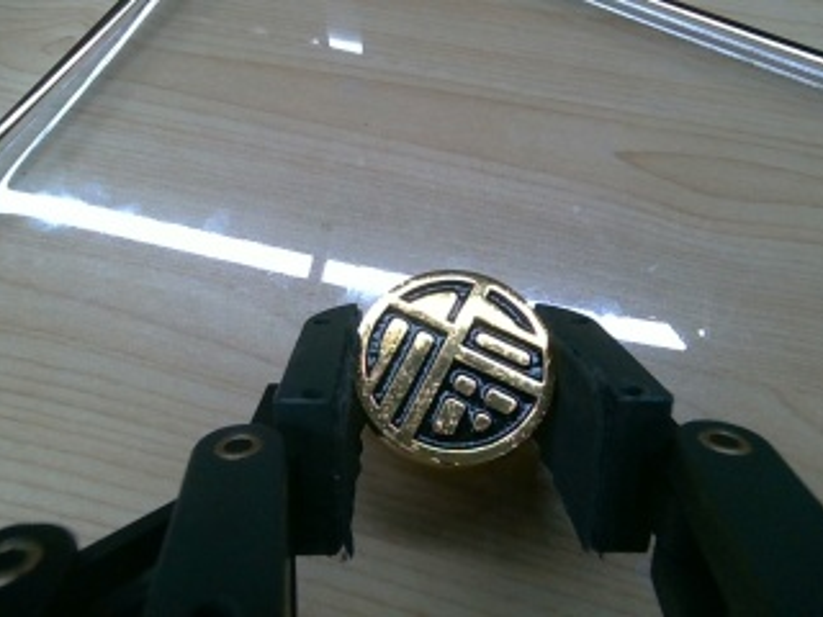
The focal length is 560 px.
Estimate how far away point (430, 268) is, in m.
0.13
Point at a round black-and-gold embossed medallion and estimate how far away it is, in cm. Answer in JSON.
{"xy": [453, 368], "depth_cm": 8.6}
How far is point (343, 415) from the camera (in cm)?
7.5
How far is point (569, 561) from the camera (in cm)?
10.6
